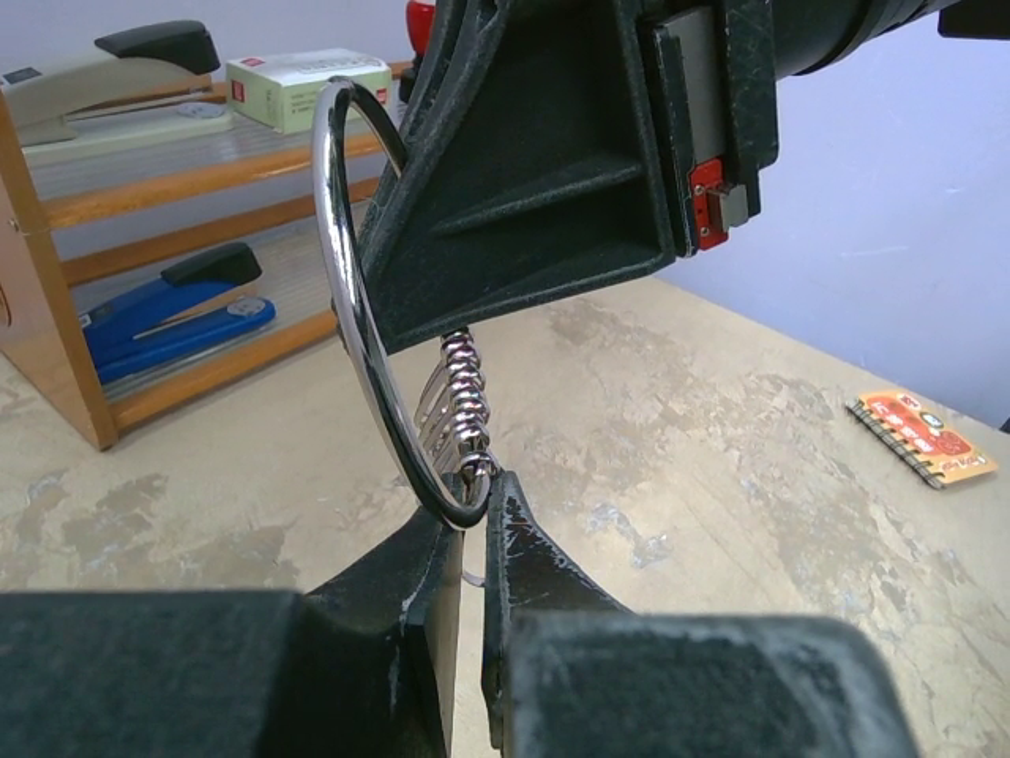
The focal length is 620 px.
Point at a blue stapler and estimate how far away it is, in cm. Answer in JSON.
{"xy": [142, 330], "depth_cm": 42.4}
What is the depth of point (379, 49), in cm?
65.7
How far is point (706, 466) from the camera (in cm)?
46.9
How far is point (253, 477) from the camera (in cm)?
38.7
